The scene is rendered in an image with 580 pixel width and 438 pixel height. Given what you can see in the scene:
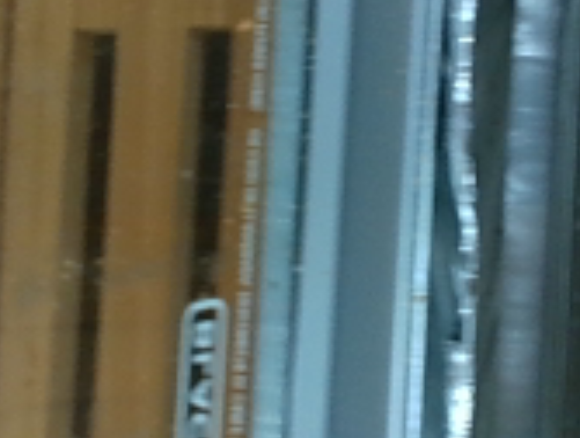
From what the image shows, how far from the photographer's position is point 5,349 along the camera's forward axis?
0.691ft

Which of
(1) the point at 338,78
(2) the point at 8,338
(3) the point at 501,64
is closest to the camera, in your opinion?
(1) the point at 338,78

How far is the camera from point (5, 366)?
21.1 cm

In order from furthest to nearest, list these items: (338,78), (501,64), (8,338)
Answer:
(501,64) > (8,338) > (338,78)

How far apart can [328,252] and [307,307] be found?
11 mm

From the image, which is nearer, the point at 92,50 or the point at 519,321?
the point at 92,50

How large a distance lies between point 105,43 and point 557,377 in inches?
6.56

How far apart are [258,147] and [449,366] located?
57 millimetres

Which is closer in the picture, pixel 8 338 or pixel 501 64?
pixel 8 338

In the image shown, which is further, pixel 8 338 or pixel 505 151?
pixel 505 151

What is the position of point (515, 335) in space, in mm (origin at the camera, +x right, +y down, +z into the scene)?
(62, 32, 296)

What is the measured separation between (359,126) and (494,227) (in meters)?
0.12

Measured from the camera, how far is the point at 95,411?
0.677ft

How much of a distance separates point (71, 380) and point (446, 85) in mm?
92

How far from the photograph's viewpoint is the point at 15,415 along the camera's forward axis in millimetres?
211

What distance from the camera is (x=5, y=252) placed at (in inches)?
8.29

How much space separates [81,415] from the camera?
20.7 centimetres

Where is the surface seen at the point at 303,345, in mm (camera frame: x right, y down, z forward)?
(2, 22, 184)

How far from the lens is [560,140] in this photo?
294 mm

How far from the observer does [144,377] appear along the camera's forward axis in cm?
20.3

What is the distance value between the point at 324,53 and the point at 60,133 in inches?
2.29

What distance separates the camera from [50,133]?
8.16 inches

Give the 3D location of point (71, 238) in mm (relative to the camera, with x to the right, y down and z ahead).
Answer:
(-43, 4, 207)
